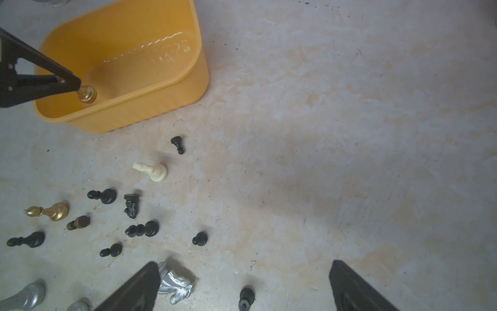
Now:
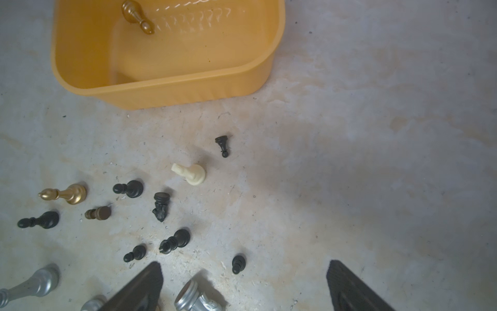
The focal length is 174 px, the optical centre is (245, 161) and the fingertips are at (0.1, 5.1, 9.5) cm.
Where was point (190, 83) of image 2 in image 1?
[139, 98]
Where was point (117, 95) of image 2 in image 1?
[85, 118]
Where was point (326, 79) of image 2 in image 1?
[253, 79]
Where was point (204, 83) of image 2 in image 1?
[151, 96]
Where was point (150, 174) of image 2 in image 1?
[121, 181]
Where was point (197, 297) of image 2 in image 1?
[166, 273]
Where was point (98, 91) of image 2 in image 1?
[68, 117]
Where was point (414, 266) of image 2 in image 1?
[346, 207]
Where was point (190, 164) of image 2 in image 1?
[153, 165]
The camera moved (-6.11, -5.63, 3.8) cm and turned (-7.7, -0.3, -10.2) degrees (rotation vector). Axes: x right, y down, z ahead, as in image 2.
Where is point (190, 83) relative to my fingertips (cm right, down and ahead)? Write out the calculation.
In image 1: (139, 98)
Lens distortion: small
With the camera's turn undone = (139, 98) rotated by (7.7, 0.3, 10.2) degrees = (149, 51)
Parallax in x = 149 - 190 = -41 px
Pixels from centre = 149 - 245 = -96 px
Depth = (focal length * move right - pixels from centre * move ahead) / parallax = (174 * (-6.11) - (-96) * 3.8) / (-41) = (-1063.14 - (-364.8)) / (-41) = -698.34 / (-41) = 17.0 cm
Right of the camera: about -5.4 cm
Down from the camera: about -7.2 cm
From the fingertips = (right, down, depth) - fingertips = (-5.4, -7.2, 17.0) - (0.1, 5.1, 9.5) = (-5.5, -12.3, 7.5) cm
Between the fingers? no
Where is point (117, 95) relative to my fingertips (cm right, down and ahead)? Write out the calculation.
In image 1: (85, 118)
Lens distortion: small
With the camera's turn undone = (85, 118) rotated by (7.7, 0.3, 10.2) degrees = (91, 63)
Parallax in y = 63 - 95 = -32 px
Pixels from centre = 63 - 161 = -98 px
Depth = (focal length * move down - pixels from centre * move ahead) / parallax = (174 * (-5.63) - (-98) * 3.8) / (-32) = (-979.62 - (-372.4)) / (-32) = -607.22 / (-32) = 19.0 cm
Right of the camera: about -14.0 cm
Down from the camera: about -6.8 cm
From the fingertips = (right, down, depth) - fingertips = (-14.0, -6.8, 19.0) - (0.1, 5.1, 9.5) = (-14.1, -11.9, 9.5) cm
Between the fingers? no
